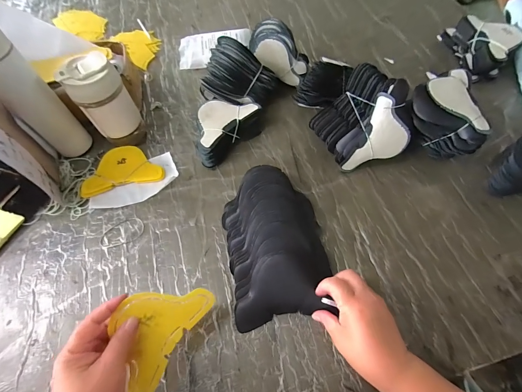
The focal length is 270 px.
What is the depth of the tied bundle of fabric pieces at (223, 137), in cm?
51.0
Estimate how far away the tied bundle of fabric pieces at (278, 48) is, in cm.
56.2
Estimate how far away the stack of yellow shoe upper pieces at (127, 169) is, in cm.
50.1
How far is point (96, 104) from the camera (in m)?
0.442
